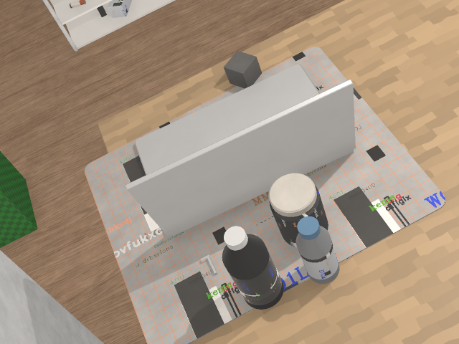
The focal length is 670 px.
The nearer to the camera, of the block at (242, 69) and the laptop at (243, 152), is the laptop.
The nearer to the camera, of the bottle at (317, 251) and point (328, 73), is the bottle at (317, 251).
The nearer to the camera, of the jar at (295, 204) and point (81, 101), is the jar at (295, 204).
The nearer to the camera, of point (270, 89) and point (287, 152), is point (287, 152).
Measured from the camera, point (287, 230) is 100.7 cm away.
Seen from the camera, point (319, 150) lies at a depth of 107.1 cm.
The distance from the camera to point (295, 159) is 106.3 cm.
